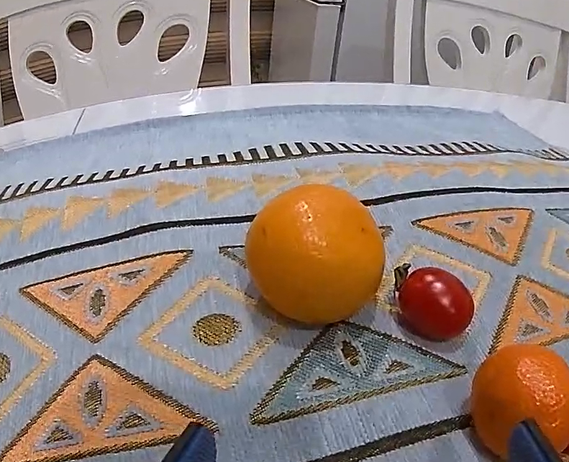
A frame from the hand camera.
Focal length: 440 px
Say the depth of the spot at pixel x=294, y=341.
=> 7 in
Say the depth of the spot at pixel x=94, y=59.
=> 20 in
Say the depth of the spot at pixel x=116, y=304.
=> 7 in
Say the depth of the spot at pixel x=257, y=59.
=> 63 in
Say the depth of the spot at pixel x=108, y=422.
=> 5 in
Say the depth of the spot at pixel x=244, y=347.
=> 7 in
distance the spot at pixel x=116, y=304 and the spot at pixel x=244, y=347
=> 2 in
